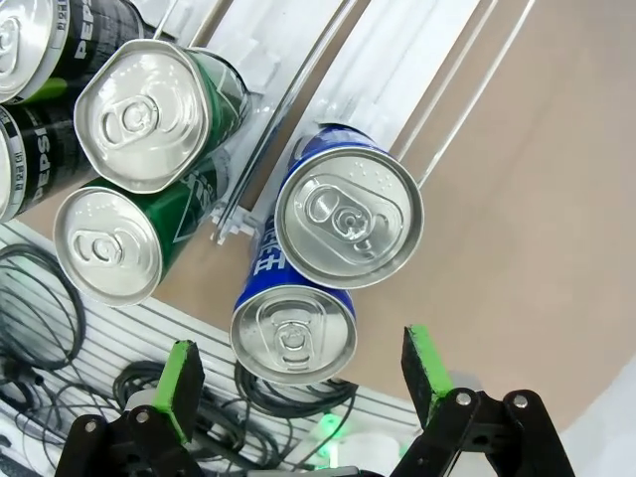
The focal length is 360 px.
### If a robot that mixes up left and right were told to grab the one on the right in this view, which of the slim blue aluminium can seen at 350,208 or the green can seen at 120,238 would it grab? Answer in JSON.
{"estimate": "the green can"}

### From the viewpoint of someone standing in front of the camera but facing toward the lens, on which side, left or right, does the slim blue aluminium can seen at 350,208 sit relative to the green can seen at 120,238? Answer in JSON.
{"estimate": "left"}

